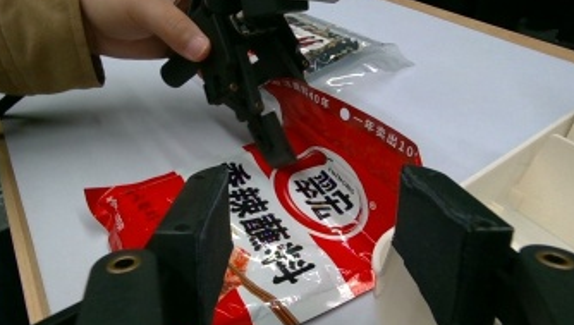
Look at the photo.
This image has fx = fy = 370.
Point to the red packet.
[296, 226]
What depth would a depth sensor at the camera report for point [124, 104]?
about 372 mm
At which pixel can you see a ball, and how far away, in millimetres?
I can't see the ball here.
